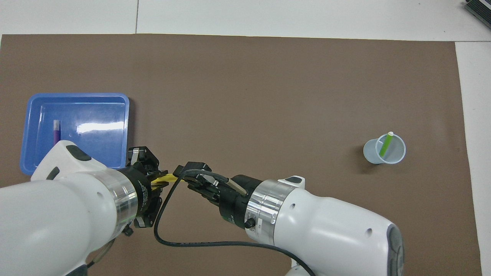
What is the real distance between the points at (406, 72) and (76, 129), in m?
1.151
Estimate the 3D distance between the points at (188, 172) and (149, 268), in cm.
57.5
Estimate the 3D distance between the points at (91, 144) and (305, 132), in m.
0.711
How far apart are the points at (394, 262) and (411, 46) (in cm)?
92.2
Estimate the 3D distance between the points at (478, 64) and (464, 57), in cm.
5.4
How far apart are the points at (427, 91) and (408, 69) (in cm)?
9.9
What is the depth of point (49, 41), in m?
0.931
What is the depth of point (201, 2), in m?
0.954
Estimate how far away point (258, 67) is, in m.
0.925
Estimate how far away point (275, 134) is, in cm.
88.8
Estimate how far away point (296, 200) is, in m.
0.329
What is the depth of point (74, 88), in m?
0.896
